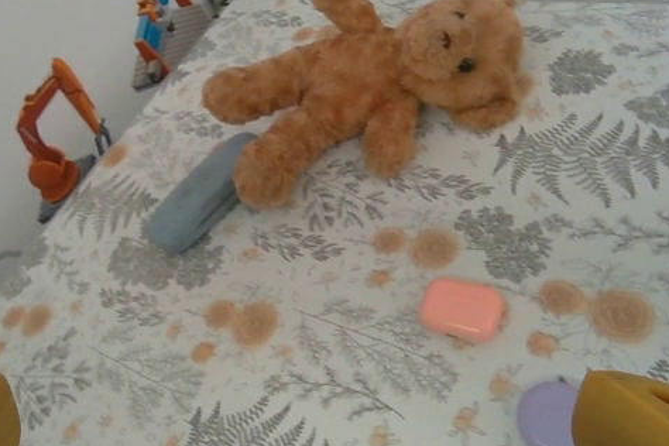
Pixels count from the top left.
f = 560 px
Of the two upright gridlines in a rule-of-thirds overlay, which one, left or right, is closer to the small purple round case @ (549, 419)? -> right
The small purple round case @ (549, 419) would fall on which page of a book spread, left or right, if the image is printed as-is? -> right
